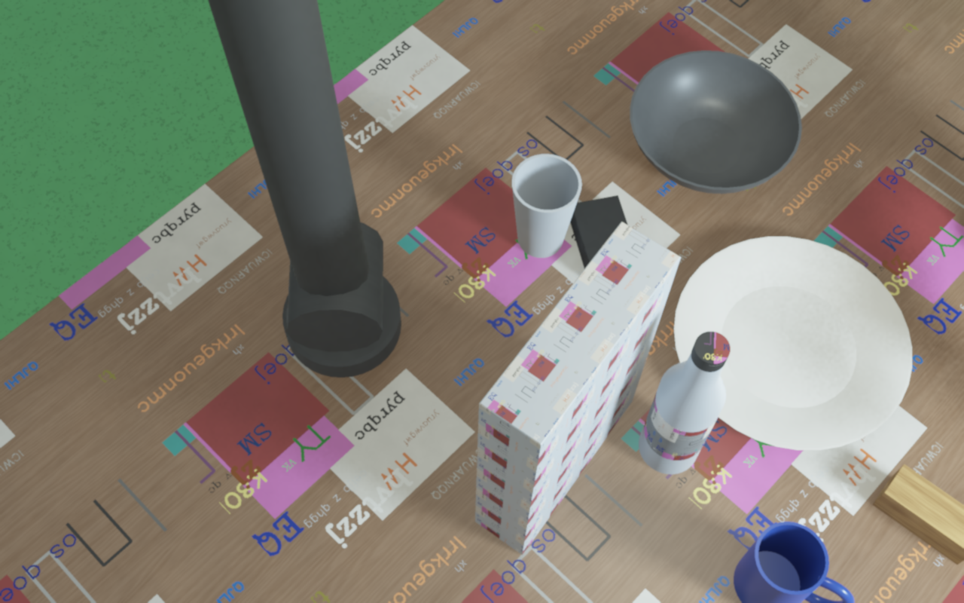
<question>If I'm looking through this camera, how far away is the box near 568,386 (m)? Tell me briefly.</question>
<answer>Roughly 0.863m from the viewpoint.</answer>
<question>Find the difference in distance from the camera, the bowl near 715,121 versus the bottle near 685,406. Measure in m. Tell me briefly.</question>
<answer>Roughly 0.330m farther from the camera.</answer>
<question>Depth reading at point 788,569 (m)? Tell me briefly.</question>
<answer>About 1.098m from the camera.</answer>
